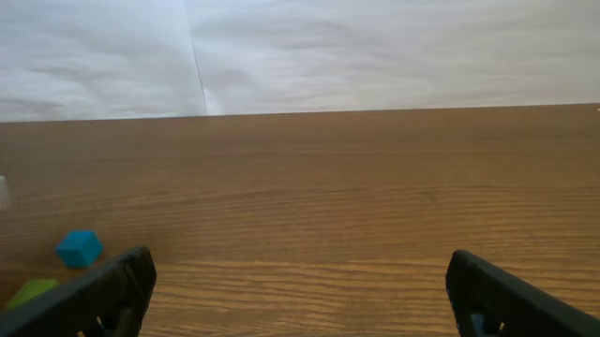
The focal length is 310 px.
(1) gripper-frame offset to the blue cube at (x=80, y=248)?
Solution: 22.5 centimeters left, 14.2 centimeters down and 15.8 centimeters forward.
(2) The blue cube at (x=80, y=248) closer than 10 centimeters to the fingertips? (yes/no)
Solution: No.
